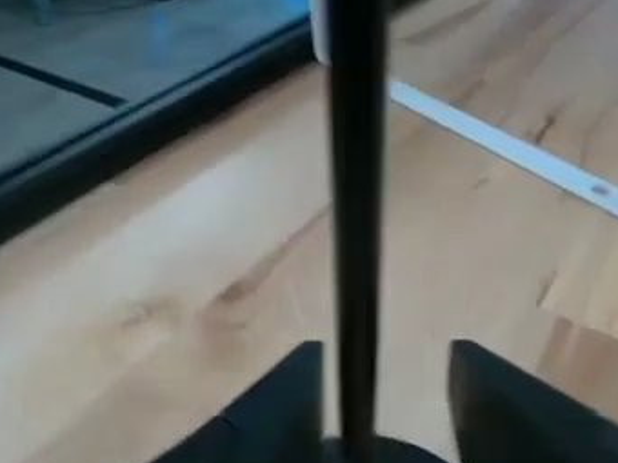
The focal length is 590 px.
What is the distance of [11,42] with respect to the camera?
9.559 feet

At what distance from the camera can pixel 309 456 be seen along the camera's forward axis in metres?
0.082

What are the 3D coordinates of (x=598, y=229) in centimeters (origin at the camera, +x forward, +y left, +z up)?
(21.6, -10.9, 0.1)

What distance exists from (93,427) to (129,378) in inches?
0.78

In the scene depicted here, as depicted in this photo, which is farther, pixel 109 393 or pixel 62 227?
pixel 62 227

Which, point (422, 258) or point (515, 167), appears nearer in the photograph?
point (422, 258)

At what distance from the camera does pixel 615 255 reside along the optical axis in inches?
8.04

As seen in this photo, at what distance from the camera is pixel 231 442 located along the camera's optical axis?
6.6 cm

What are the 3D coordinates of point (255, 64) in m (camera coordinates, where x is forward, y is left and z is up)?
(0.329, 0.029, 0.091)

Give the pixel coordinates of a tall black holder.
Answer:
(355, 191)

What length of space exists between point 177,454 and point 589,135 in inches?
10.26

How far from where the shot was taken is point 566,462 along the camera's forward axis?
0.061 metres

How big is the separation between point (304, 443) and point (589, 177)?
205 millimetres

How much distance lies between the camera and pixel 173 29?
111.52 inches

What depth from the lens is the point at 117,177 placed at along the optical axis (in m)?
0.283

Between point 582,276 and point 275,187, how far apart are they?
13.1 centimetres

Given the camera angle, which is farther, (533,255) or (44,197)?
(44,197)

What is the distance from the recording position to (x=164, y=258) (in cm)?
23.5
